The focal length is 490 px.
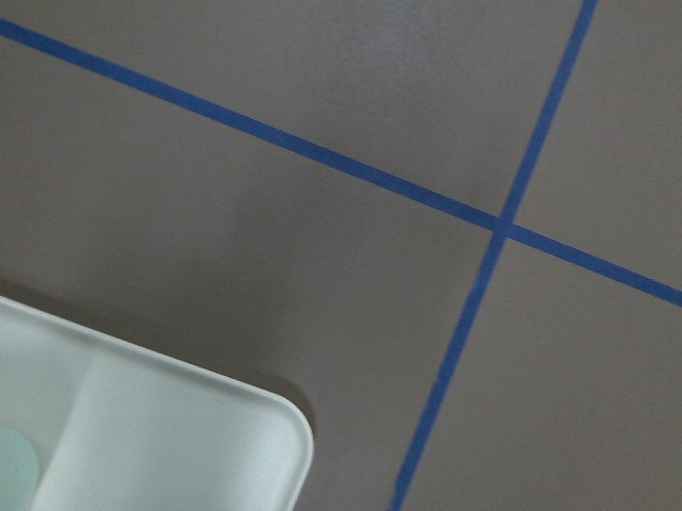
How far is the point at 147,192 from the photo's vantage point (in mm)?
307

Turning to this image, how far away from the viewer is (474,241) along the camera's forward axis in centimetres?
32.8

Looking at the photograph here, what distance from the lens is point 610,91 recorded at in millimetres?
341

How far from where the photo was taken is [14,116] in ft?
0.983

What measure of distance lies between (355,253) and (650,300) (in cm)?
20.9

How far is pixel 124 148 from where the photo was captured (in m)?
0.306

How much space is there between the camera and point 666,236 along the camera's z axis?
1.126ft

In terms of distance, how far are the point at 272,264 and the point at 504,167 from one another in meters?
0.168

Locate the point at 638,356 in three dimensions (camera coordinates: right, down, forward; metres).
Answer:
(0.206, 0.071, 0.339)

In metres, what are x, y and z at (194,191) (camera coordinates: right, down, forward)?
(-0.092, -0.040, 0.310)

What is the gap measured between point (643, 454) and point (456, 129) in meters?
0.258

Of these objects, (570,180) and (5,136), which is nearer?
(5,136)

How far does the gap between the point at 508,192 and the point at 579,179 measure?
5.1 centimetres

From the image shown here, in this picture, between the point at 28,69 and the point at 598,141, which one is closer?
the point at 28,69

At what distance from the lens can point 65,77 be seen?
303 millimetres

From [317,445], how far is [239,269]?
4.80 inches

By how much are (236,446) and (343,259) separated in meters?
0.134

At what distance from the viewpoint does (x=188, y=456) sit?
11.84 inches

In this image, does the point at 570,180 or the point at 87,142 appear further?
the point at 570,180

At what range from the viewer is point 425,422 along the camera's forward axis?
12.66 inches

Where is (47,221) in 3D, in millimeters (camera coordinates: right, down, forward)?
(-180, -19, 300)
